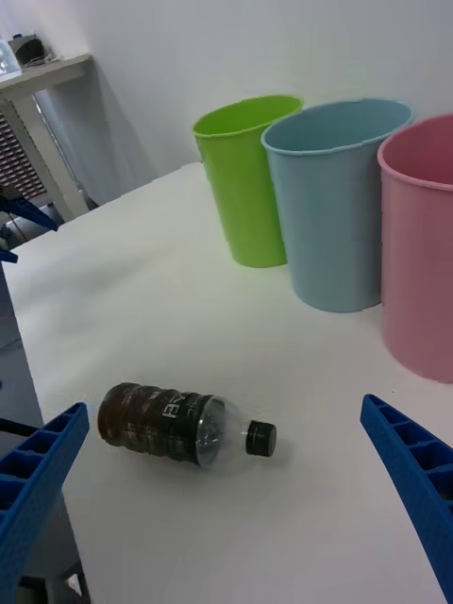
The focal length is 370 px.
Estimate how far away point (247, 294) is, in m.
0.58
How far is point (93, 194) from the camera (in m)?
3.20
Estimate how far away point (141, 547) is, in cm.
34.0
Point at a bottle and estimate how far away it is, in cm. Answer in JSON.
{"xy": [202, 430], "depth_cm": 34.8}
